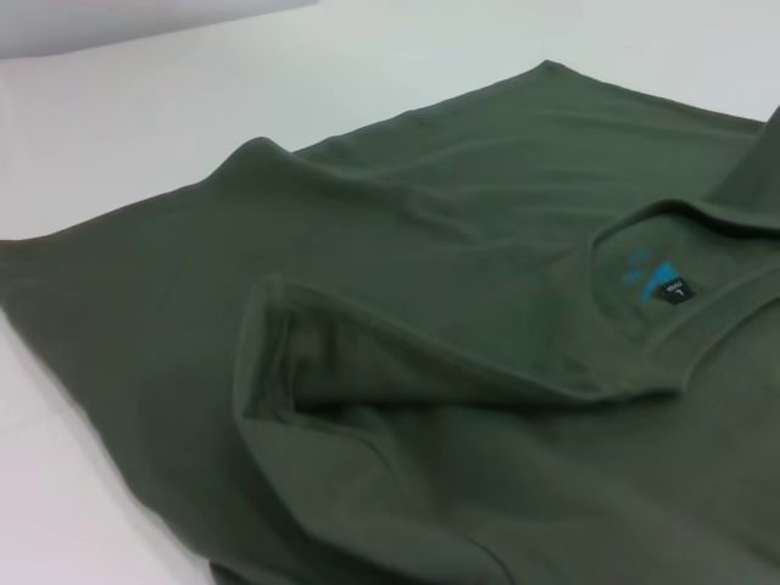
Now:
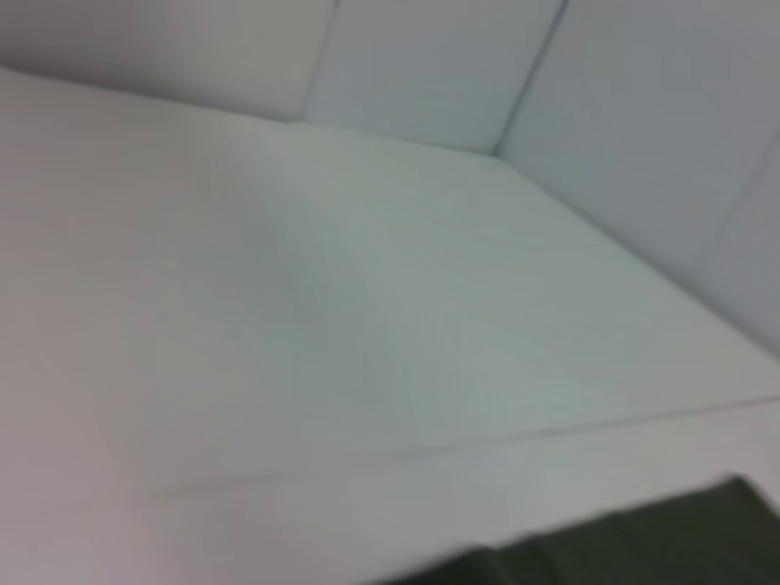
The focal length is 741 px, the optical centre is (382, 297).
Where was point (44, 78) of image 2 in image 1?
[75, 55]
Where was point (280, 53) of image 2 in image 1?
out of view
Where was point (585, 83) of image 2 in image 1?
out of view
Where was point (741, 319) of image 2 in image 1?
out of view
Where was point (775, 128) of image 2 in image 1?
out of view
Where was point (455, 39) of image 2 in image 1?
out of view
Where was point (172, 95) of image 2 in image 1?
[196, 26]
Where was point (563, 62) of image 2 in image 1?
out of view
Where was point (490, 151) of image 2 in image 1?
out of view
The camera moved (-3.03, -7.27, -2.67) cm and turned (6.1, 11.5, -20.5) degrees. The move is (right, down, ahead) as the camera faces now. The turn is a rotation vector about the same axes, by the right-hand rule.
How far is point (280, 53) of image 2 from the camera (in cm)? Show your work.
Match in image 1: out of view, so can't triangulate
Depth by eye ≈ 91.7 cm
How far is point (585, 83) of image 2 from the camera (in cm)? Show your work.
Match in image 1: out of view, so can't triangulate
Depth by eye ≈ 111.7 cm
